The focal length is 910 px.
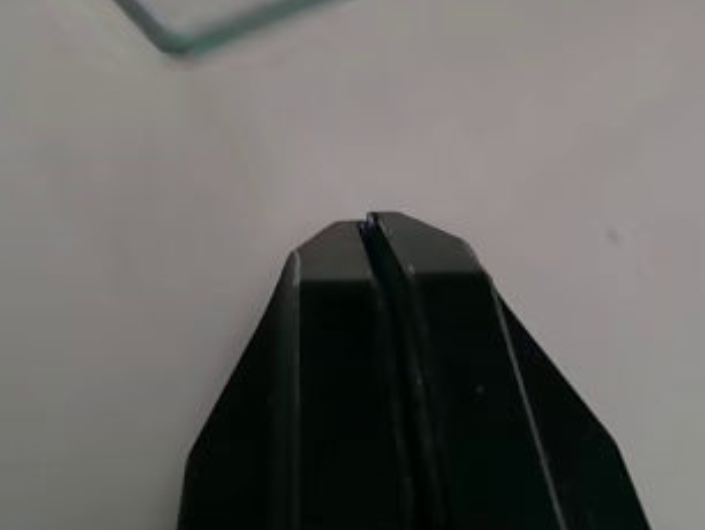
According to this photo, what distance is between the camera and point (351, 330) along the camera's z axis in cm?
7.2

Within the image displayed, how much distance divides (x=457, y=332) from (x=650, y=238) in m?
0.054

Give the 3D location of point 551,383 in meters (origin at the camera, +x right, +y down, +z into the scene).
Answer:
(0.015, 0.009, 0.071)

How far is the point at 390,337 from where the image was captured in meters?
0.071

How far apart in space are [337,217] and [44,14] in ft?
0.188

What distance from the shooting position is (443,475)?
63 millimetres

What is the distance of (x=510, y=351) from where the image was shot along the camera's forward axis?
0.071m

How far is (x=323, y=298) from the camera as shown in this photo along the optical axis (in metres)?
0.074

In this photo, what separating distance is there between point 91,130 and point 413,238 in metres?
0.055

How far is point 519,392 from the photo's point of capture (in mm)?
69

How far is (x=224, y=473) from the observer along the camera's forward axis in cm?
6.4

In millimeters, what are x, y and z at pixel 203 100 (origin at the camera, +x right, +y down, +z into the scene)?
(-20, -22, 122)

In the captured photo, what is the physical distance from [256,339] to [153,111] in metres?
0.056

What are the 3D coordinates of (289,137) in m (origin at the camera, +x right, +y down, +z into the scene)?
(-0.008, -0.017, 0.119)

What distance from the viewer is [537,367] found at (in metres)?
0.072

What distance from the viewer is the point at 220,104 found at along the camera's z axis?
4.78 inches
